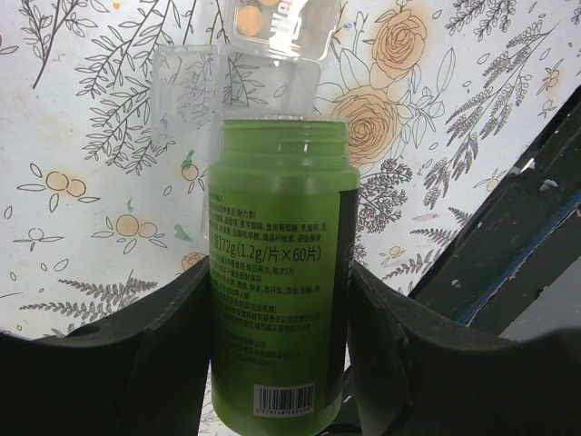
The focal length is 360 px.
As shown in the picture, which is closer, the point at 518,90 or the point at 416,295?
the point at 518,90

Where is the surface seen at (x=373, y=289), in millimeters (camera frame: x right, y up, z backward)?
(26, -20, -104)

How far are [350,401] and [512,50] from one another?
299 mm

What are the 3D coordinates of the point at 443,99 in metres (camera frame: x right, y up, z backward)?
(0.083, 0.063, -0.182)

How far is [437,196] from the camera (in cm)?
21.7

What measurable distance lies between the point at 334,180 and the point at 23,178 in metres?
0.140

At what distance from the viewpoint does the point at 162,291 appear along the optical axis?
0.332 ft

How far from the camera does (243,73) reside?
0.500 ft

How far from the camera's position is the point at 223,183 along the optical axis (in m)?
0.101

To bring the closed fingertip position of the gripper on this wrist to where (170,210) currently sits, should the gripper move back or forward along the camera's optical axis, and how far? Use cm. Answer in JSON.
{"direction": "forward", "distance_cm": 3.0}

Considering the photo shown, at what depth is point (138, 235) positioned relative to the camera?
183mm

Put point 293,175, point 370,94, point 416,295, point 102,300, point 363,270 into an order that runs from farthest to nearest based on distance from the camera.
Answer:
point 416,295, point 102,300, point 370,94, point 363,270, point 293,175

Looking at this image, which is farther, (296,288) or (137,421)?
(296,288)

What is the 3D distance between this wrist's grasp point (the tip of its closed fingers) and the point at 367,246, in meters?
0.093

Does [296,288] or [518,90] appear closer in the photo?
[296,288]

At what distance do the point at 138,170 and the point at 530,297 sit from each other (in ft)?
1.063

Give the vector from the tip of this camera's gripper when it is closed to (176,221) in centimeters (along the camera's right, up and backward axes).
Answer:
(-5.4, 1.8, -3.4)

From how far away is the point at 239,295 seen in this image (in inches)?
4.11

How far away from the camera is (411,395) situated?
6.7 centimetres

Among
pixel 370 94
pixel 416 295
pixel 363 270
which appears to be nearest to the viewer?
pixel 363 270

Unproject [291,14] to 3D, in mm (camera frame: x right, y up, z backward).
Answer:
(3, 84, -144)

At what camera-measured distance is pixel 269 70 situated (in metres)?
0.154

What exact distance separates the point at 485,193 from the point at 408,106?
0.088m

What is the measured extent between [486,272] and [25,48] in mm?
308

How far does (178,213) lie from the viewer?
0.595 feet

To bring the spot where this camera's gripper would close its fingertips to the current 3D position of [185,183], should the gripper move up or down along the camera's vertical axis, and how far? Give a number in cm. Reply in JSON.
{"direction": "up", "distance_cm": 3.6}

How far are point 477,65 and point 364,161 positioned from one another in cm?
7.2
